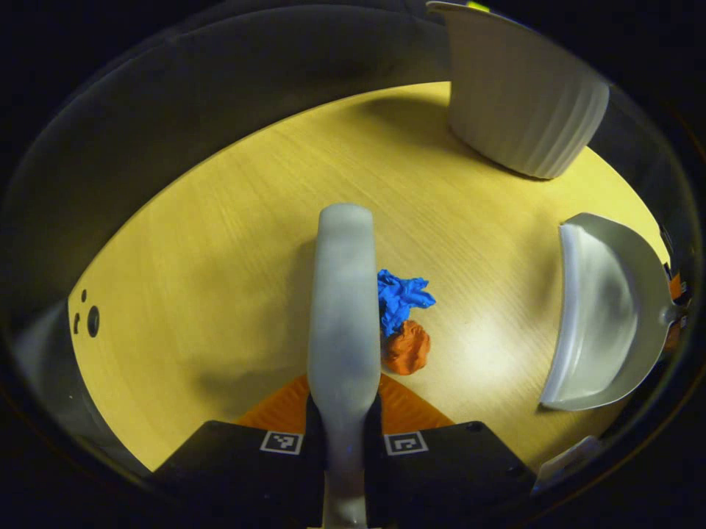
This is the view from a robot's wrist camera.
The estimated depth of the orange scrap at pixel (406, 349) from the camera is 136 mm.
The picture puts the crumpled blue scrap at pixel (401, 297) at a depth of 144 mm.
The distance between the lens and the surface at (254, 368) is 151 mm.
